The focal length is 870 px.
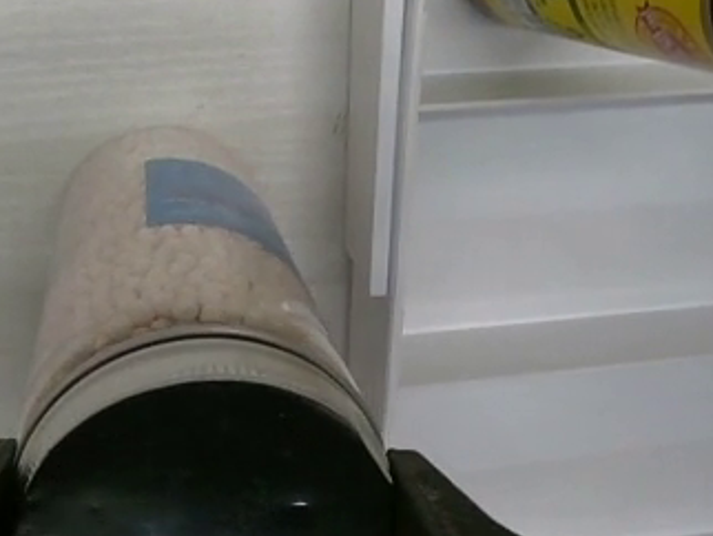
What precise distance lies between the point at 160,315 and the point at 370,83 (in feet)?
0.357

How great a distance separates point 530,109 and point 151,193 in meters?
0.123

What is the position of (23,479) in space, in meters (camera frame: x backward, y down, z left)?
(-0.117, 0.030, 0.048)

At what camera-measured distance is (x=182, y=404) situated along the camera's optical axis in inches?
4.60

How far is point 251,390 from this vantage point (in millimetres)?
118

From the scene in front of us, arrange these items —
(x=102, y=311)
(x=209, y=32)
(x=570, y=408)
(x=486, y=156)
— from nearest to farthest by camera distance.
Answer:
1. (x=102, y=311)
2. (x=209, y=32)
3. (x=486, y=156)
4. (x=570, y=408)

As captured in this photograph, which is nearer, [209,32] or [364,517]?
[364,517]

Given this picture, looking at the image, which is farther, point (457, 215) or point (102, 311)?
point (457, 215)

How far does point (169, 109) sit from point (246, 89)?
0.022m

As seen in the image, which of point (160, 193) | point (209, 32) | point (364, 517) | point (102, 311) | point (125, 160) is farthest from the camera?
point (209, 32)

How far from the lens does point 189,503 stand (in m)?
0.118

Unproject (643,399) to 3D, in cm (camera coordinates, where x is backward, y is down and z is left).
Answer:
(-31.8, 4.7, -10.0)

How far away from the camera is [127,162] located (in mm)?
215

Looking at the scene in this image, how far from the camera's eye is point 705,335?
12.18 inches

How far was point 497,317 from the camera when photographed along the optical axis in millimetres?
288

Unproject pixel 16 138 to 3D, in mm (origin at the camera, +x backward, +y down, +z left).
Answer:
(-234, -36, 93)

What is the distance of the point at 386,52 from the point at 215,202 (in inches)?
2.26

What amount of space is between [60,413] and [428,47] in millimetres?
162

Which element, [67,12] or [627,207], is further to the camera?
[627,207]

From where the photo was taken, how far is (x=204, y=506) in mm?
118

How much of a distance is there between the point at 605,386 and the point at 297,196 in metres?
0.130

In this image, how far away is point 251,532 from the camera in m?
0.120

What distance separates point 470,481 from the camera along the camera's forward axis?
0.313 meters
